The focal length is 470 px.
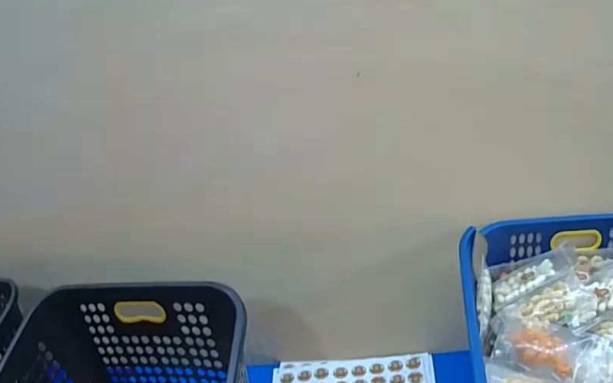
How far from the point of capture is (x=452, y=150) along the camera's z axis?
79.5cm

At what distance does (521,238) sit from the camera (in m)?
0.785

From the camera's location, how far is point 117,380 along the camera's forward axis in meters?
0.821

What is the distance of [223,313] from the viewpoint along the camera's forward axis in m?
0.719

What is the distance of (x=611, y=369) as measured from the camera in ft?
1.771

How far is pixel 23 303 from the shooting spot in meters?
0.854

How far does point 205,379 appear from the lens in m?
0.787

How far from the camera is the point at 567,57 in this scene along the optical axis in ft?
2.345

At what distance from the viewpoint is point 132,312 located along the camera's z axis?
2.466 ft
